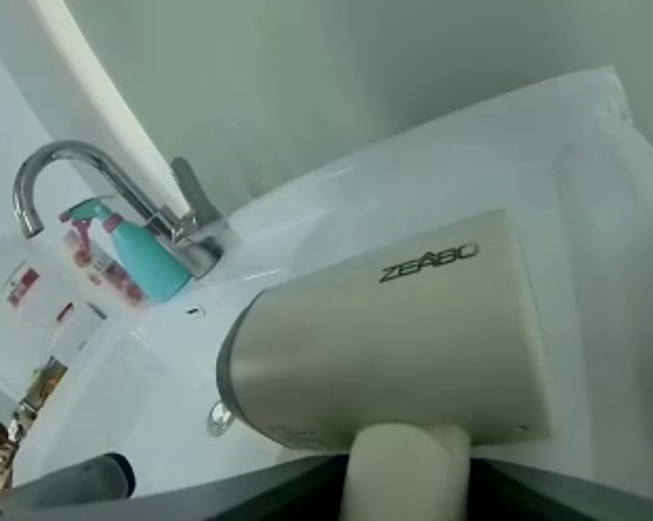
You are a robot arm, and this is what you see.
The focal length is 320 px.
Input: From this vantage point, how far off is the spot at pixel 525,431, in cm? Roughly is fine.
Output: 6
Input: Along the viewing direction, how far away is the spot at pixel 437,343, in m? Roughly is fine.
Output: 0.07
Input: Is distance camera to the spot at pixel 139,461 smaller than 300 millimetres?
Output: No
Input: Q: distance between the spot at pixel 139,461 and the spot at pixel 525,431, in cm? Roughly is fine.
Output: 67
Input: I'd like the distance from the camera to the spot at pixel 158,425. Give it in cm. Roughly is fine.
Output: 52
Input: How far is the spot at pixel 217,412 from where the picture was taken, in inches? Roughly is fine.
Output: 18
